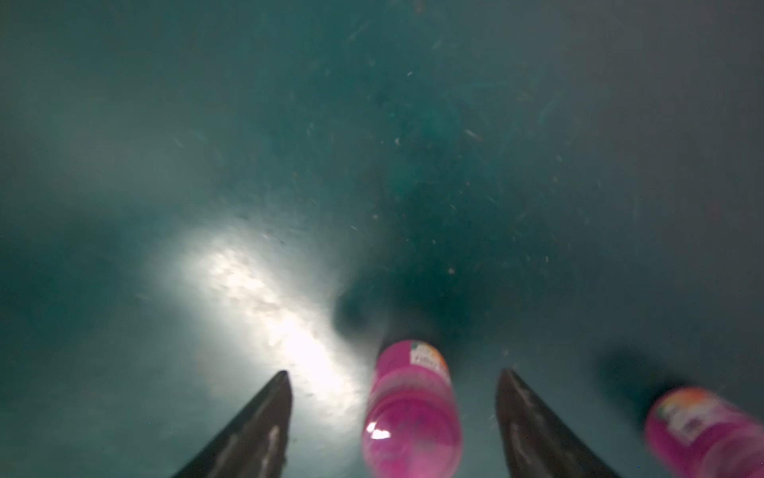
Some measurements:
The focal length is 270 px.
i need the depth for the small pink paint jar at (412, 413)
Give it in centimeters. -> 8.2
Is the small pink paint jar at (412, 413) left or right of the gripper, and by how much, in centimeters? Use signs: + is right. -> +0.7
